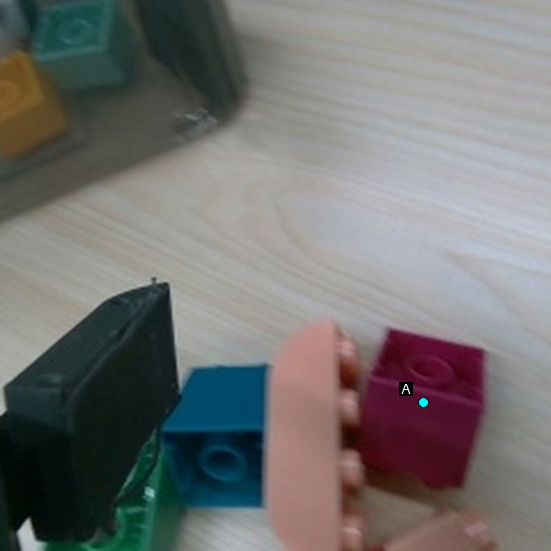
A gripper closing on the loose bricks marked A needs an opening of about 3 centimetres.
